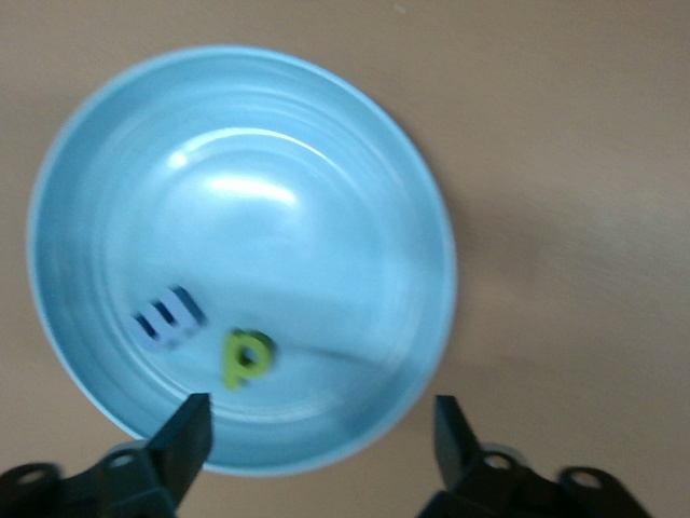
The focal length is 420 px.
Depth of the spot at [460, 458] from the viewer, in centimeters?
~11.6 cm
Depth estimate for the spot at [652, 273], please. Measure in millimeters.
~199 mm
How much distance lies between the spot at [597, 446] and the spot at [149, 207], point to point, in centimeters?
~26.1 cm
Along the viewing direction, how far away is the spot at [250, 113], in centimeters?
~19.2 cm
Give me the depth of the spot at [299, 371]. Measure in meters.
~0.215 m
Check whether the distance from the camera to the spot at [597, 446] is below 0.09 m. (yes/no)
no
